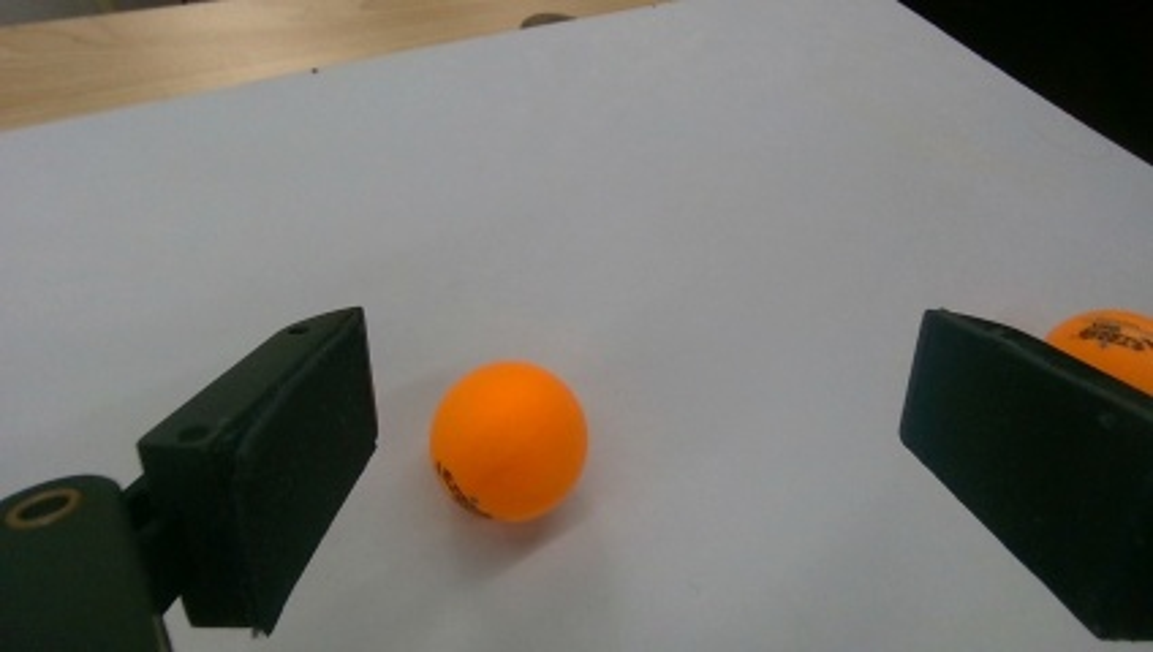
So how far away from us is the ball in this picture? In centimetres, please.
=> About 13.7 cm from the camera.
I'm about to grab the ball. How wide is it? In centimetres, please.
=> Something like 3.7 cm.
